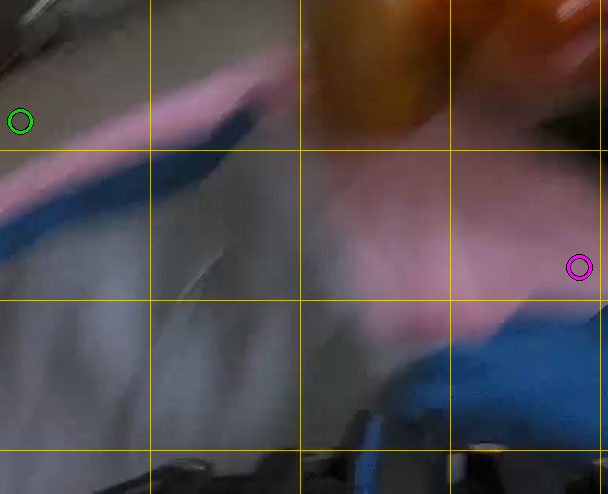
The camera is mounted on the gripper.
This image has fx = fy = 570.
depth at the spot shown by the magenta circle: 24 cm.
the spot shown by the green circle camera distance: 157 cm.
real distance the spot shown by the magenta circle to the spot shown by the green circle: 172 cm.
